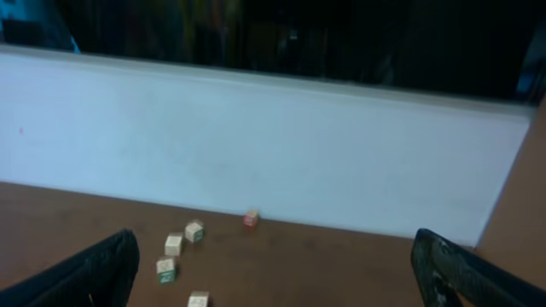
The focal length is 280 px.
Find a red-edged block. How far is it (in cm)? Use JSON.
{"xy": [251, 217], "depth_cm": 71.5}
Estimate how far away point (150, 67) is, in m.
0.642
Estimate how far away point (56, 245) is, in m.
0.598
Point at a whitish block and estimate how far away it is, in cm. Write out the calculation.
Position in the image: (173, 243)
Endpoints: (174, 233), (174, 255)
Size in pixels = 255 − 233 = 22 px
Actual size ≈ 4.7 cm
Depth = focal length × actual size ÷ size in pixels = 280 × 4.7 ÷ 22 = 59.8 cm
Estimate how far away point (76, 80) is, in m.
0.661
